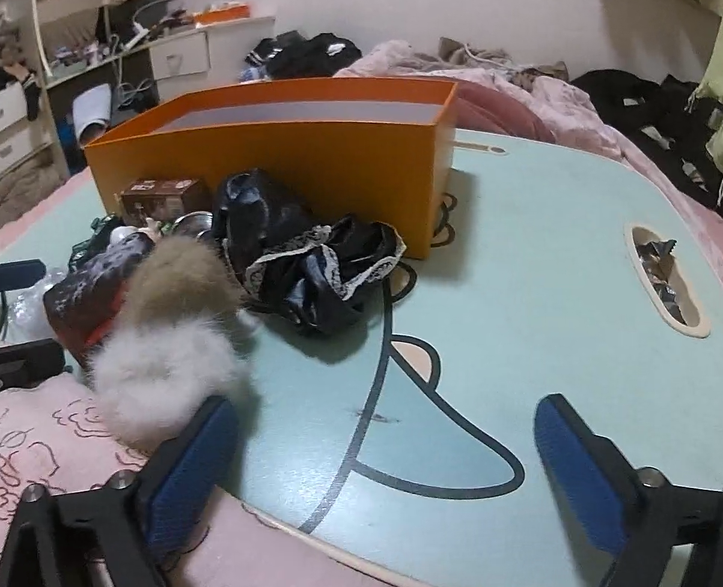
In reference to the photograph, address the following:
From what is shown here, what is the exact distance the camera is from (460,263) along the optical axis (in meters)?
0.180

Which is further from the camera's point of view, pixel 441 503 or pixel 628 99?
pixel 628 99

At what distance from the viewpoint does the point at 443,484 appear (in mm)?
100

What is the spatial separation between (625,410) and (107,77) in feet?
7.202

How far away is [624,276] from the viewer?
16.7cm

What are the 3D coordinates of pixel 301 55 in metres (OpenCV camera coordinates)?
(-0.236, -0.880, 1.163)

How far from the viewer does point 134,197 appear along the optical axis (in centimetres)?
17.8

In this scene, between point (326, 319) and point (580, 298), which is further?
point (580, 298)

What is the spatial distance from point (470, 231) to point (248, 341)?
13.2 cm

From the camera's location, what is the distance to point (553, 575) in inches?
2.85

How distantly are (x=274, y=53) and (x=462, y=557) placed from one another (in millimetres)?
1592

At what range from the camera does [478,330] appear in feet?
0.483

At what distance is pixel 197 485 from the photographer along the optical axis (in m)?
0.079

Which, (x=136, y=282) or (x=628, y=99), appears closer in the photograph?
(x=136, y=282)

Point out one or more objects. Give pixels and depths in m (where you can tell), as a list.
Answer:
- fur tuft (169, 338): 0.109 m
- flowered pink cloth (54, 464)

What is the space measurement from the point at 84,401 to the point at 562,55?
4.673 ft

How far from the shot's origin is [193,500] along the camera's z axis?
76mm

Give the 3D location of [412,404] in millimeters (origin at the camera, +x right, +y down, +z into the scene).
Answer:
(17, 38, 123)
